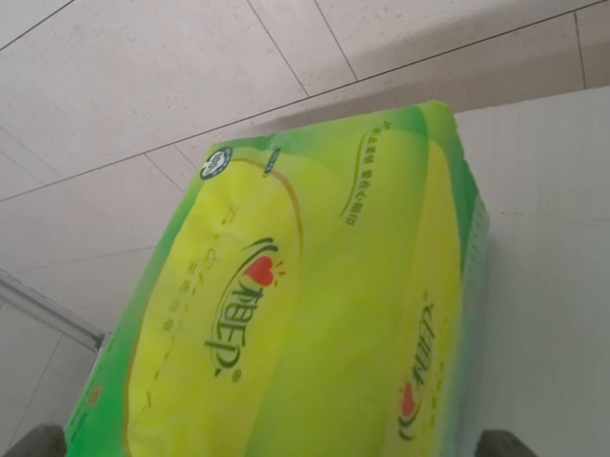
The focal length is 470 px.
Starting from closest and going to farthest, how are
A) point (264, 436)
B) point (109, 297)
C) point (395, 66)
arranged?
point (264, 436), point (395, 66), point (109, 297)

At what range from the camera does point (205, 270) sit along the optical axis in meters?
0.138

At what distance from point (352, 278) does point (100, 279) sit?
0.656m

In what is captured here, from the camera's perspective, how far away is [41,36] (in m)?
0.324

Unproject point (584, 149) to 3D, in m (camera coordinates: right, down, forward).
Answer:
(0.098, -0.027, 0.172)

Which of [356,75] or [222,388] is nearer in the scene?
[222,388]

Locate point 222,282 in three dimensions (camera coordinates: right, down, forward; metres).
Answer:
(-0.024, 0.014, 0.131)

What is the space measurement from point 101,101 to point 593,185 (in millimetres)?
351

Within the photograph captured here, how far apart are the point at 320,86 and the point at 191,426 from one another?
0.830 ft

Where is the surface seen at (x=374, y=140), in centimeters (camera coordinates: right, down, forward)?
(1.9, -2.4, 13.3)

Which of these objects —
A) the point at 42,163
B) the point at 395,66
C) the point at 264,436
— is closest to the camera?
the point at 264,436

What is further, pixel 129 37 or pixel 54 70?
pixel 54 70

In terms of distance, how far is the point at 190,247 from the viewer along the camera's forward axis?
149mm

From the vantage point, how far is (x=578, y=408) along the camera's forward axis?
0.450 feet

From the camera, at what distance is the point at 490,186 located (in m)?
0.183

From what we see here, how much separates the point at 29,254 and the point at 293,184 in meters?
0.663

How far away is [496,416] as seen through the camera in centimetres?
14.5

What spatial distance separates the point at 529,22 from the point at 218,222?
0.217m

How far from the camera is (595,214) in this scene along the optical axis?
0.159 m

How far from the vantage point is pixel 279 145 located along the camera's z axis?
15.2cm

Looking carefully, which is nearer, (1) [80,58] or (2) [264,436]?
(2) [264,436]

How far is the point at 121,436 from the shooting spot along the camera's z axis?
12.1cm

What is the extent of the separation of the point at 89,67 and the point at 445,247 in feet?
1.054
